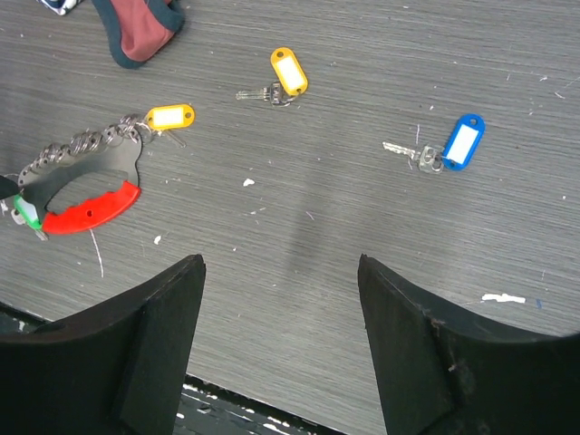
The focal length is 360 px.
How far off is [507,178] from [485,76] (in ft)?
0.280

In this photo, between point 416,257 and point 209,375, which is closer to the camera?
point 416,257

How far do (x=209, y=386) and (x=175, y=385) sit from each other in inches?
9.62

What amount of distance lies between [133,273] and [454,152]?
1.023 ft

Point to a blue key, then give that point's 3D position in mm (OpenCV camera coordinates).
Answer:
[460, 141], at (143, -65, 287)

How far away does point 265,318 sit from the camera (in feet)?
1.053

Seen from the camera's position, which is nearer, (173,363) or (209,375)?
(173,363)

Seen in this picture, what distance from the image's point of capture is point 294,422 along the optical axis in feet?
1.033

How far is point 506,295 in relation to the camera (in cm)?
28.2

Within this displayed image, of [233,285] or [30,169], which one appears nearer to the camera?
[233,285]

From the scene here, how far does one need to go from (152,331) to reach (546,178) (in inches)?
12.21

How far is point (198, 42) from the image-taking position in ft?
1.115

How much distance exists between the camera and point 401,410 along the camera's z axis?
0.097 metres

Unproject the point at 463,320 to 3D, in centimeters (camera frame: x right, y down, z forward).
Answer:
(4.0, 2.2, 8.0)

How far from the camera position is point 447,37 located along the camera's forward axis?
295 mm

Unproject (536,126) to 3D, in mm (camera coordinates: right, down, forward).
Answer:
(200, -76, 280)

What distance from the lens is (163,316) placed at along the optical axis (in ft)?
0.334

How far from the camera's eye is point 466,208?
0.289 m
